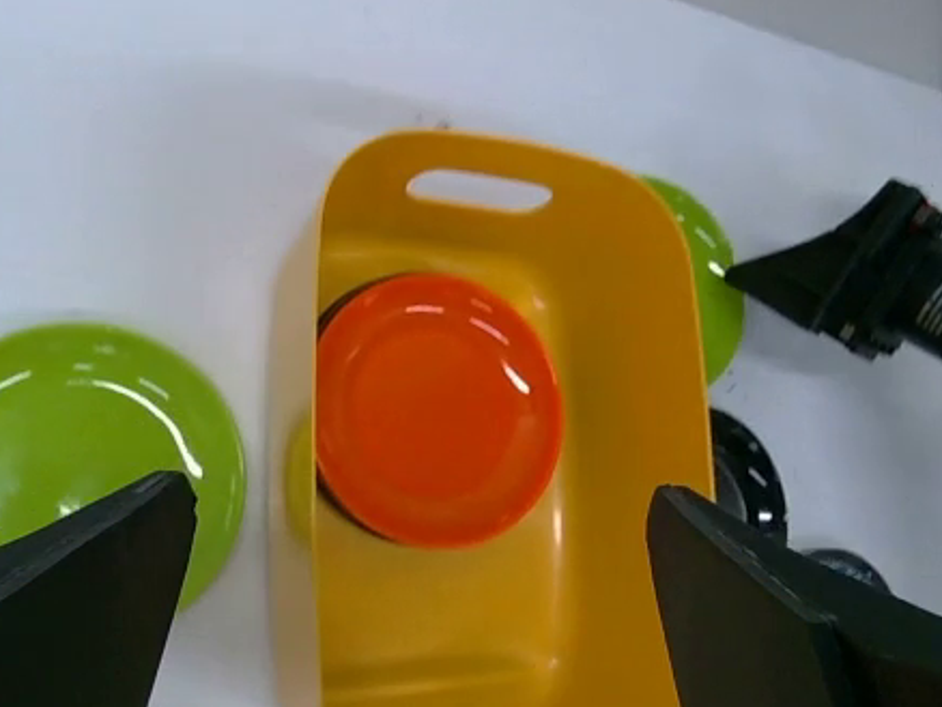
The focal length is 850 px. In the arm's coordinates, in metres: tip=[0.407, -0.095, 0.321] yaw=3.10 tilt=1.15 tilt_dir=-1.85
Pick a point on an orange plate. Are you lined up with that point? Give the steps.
Orange plate: at (435, 407)
Where the gripper would land if it went straight down: (153, 545)
Gap right in the picture ~ 0.135 m
Gap up in the picture ~ 0.076 m
Picture right, in the arm's axes = (cos(yaw), sin(yaw)) = (cos(3.10), sin(3.10)) = (-0.999, 0.042)
Picture up, in the arm's axes = (-sin(yaw), cos(yaw)) = (-0.042, -0.999)
Move = gap right * picture right + gap up * picture up = 0.135 * (-0.999, 0.042) + 0.076 * (-0.042, -0.999) = (-0.138, -0.070) m
Target = tip + move = (0.407, -0.095) + (-0.138, -0.070) = (0.269, -0.165) m
Length of the move = sqrt((-0.138)**2 + (-0.070)**2) = 0.155 m
Lined up (within 0.02 m)? 0.155 >= 0.02, so no
